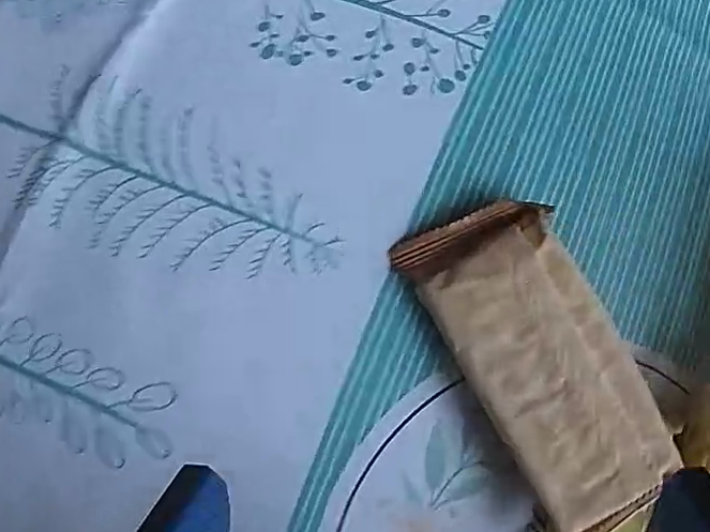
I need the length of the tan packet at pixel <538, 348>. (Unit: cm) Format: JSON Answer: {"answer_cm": 12.6}
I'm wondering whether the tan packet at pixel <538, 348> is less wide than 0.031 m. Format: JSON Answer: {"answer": false}
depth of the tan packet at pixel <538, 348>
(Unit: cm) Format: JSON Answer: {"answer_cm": 23.2}
